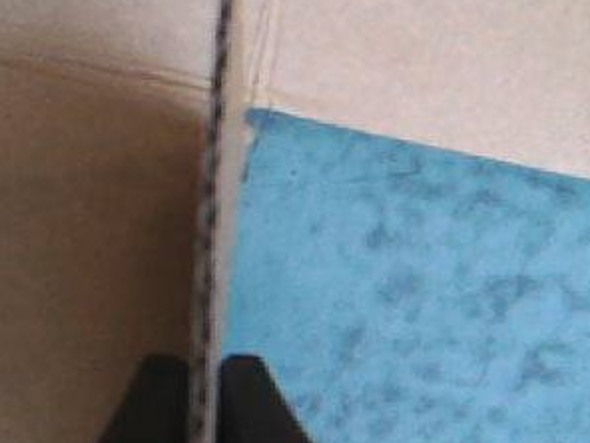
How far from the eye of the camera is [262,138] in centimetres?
16.3

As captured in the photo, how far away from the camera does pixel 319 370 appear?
172mm

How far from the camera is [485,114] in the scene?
177 millimetres

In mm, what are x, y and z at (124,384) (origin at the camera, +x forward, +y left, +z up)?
(160, 28, -27)

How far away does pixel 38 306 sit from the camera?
154 mm

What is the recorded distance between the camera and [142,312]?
16.0cm

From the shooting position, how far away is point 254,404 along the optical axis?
0.105 metres

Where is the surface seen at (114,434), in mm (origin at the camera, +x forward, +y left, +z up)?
(97, 18, -21)

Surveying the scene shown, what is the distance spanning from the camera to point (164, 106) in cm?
15.7

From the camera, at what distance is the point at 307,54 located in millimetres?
164

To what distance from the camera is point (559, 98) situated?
18.2cm

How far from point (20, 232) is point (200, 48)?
0.041 m

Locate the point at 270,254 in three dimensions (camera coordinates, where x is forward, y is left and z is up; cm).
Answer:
(16.7, 0.4, -0.6)
